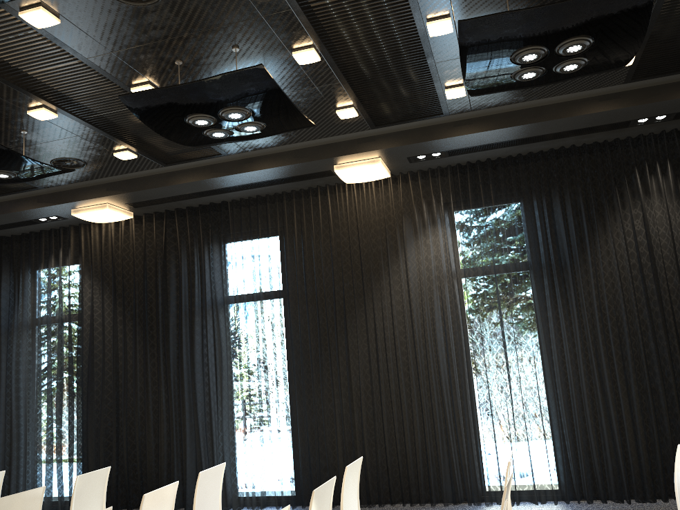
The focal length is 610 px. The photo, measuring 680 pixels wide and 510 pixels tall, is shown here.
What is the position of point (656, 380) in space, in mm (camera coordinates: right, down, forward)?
(2936, 1162, 5686)

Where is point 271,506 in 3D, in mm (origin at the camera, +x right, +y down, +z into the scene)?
(-748, 2766, 6736)

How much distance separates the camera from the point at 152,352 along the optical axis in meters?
7.26

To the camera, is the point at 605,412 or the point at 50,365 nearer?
the point at 605,412

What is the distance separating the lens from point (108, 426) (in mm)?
7243

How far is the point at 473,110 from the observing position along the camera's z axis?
5.63 meters

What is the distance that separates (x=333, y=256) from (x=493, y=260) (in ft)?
5.57

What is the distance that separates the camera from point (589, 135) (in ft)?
20.0

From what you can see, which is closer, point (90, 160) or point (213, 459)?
point (90, 160)

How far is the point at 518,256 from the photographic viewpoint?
6297mm

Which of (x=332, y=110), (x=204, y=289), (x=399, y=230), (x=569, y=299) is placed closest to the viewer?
(x=332, y=110)

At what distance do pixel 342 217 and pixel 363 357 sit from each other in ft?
5.13

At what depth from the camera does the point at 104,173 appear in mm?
6537

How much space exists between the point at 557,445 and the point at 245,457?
3.23 meters

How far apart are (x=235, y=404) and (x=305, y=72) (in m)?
3.83

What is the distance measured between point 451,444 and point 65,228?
5.41m

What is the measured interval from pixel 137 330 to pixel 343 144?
3338mm

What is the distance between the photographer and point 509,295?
6.30 metres

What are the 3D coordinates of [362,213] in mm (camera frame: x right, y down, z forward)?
(250, -466, 6828)

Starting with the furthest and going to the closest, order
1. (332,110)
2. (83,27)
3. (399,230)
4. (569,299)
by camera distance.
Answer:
(399,230)
(569,299)
(332,110)
(83,27)

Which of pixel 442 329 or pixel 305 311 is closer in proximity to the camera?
pixel 442 329

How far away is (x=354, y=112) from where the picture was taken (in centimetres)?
536

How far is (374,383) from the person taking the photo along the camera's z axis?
641 cm
